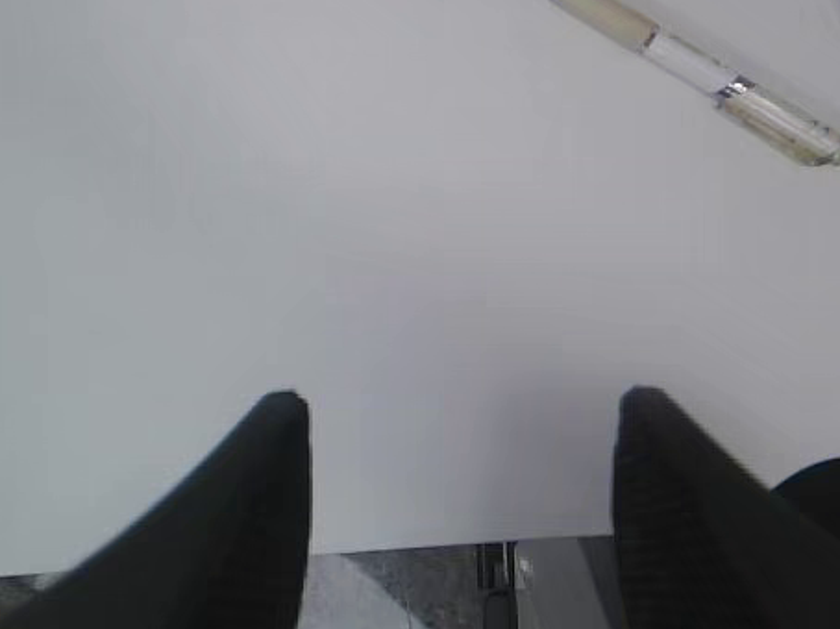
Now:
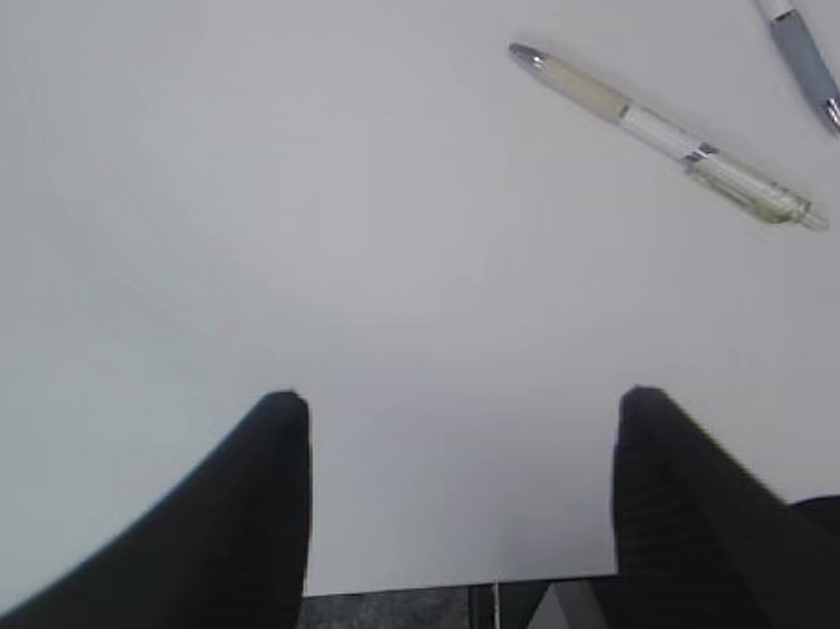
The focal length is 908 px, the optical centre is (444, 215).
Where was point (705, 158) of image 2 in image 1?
[739, 93]
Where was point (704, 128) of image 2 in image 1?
[738, 57]
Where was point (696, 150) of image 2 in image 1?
[729, 85]
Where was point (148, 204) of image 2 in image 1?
[119, 144]
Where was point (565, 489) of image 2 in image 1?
[574, 447]
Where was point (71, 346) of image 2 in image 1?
[43, 299]
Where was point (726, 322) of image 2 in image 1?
[753, 273]
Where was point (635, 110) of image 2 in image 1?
[662, 38]
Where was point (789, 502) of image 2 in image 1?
[811, 460]
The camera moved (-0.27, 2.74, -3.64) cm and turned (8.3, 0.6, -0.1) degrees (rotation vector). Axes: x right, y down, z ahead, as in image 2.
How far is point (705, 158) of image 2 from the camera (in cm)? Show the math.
In image 1: (739, 93)
Lens distortion: small
Corrected for the turn = (739, 93) rotated by (-8.3, -0.6, 0.1) degrees = (726, 226)
Shift in y = 226 - 158 = 68 px
Pixels from centre = 226 - 215 = 11 px
Depth = (focal length * move down - pixels from centre * move ahead) / shift = (908 * 2.74 - 11 * (-3.64)) / 68 = (2487.92 - (-40.04)) / 68 = 2527.96 / 68 = 37.2 cm
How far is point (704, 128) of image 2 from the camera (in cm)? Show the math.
In image 1: (738, 57)
Lens distortion: small
Corrected for the turn = (738, 57) rotated by (-8.3, -0.6, 0.1) degrees = (724, 191)
Shift in y = 191 - 128 = 63 px
Pixels from centre = 191 - 215 = -24 px
Depth = (focal length * move down - pixels from centre * move ahead) / shift = (908 * 2.74 - (-24) * (-3.64)) / 63 = (2487.92 - 87.36) / 63 = 2400.56 / 63 = 38.1 cm
